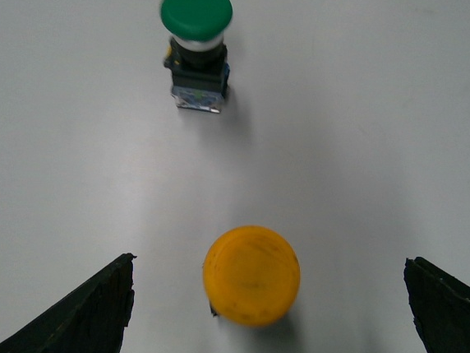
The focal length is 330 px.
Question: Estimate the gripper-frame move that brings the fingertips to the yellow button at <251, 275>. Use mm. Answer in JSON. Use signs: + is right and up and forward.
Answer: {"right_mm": -3, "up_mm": -17, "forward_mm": 13}

